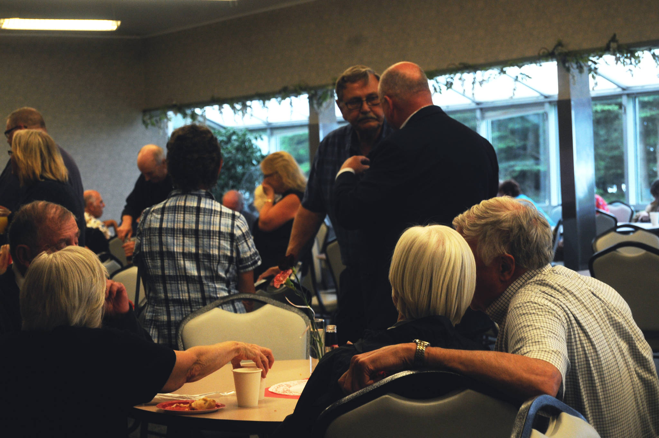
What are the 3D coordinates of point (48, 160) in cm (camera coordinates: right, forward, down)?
(-147, 325, -31)

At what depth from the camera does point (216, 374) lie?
223 cm

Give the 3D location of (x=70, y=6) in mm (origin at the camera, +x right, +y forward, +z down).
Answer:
(-3285, 7883, -2694)

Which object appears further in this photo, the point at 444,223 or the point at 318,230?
the point at 318,230

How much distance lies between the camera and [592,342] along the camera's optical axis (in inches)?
58.1

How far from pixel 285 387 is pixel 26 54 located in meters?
8.29

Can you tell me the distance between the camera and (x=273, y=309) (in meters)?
2.71

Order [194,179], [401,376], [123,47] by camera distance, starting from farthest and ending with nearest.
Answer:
[123,47]
[194,179]
[401,376]

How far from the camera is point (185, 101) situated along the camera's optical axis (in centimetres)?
926

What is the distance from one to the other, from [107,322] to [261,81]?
6713mm

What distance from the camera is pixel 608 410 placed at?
1.49 m

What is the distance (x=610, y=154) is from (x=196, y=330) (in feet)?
36.6

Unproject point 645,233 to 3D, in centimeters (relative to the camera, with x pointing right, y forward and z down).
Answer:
(244, 480, 11)

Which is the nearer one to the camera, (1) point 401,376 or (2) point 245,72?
(1) point 401,376

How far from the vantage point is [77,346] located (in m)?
1.54

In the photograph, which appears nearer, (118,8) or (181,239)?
(181,239)

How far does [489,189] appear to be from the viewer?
2496mm

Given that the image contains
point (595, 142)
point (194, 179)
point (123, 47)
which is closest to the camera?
point (194, 179)

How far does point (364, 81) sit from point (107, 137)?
7501mm

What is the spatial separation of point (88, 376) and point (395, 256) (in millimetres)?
816

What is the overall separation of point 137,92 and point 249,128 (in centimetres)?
489

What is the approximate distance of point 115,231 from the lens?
29.8 ft

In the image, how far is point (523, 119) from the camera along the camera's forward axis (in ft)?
40.8
